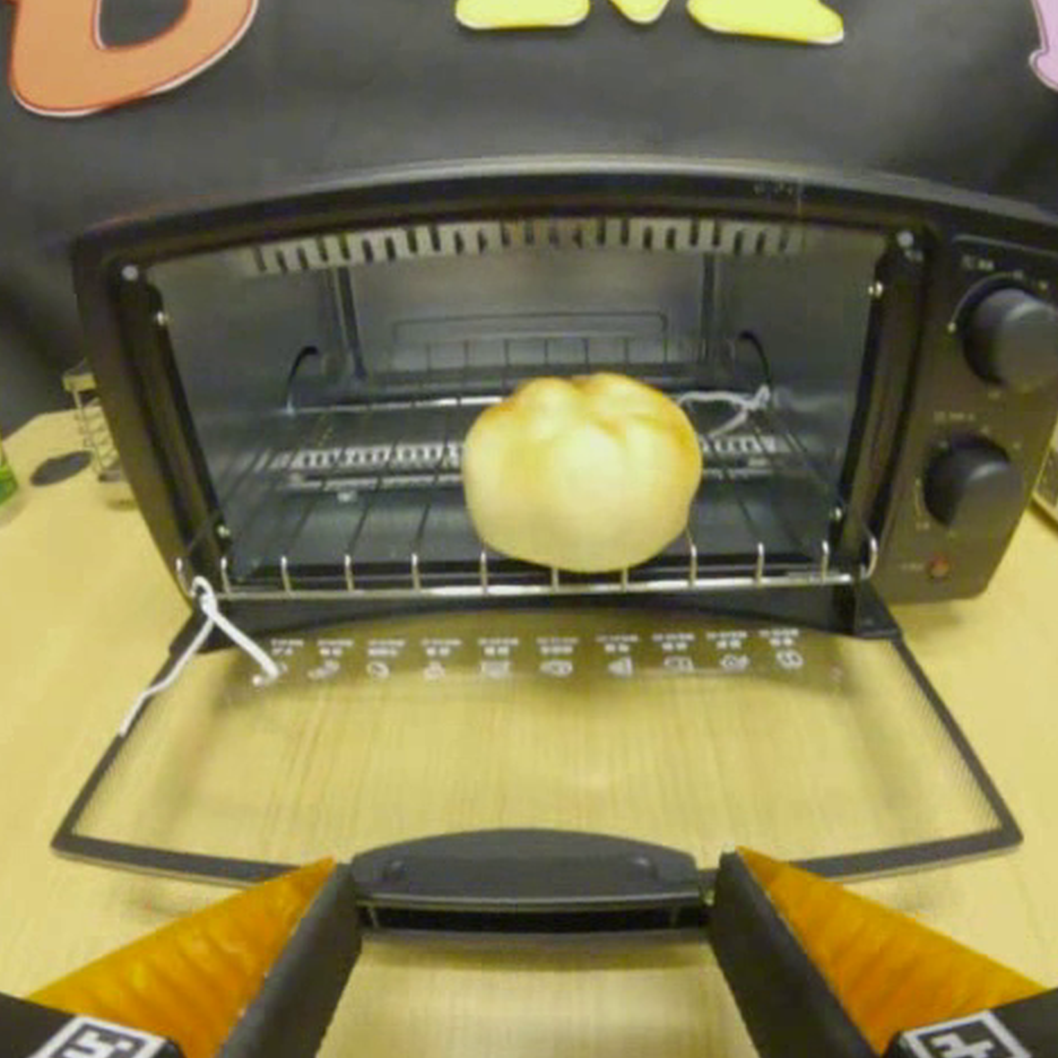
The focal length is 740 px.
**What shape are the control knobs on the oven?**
The control knobs are round.

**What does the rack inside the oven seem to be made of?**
The rack seems to be made of metal wire.

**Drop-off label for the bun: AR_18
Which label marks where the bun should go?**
AR_18

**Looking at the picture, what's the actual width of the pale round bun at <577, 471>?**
Around 2.7in.

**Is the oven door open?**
Yes, it's open.

